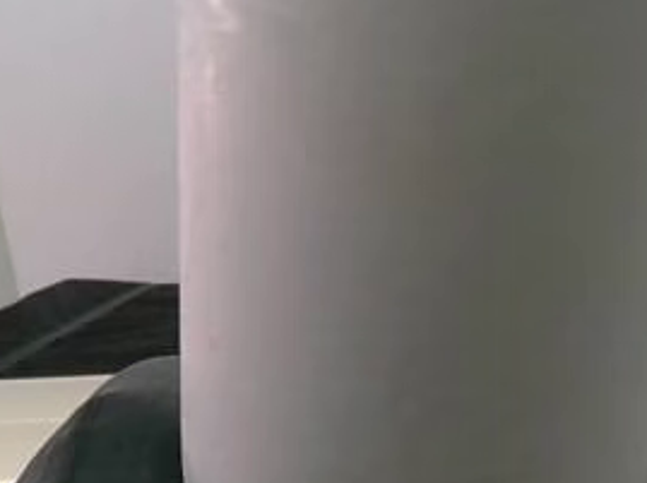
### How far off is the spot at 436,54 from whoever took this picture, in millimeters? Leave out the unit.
52

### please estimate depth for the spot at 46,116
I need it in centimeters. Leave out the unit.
84.7

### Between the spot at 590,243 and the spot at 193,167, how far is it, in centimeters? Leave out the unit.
2.4

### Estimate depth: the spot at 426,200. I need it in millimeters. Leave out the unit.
52

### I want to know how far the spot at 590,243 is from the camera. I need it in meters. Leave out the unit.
0.053

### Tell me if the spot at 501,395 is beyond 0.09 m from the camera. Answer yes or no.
No

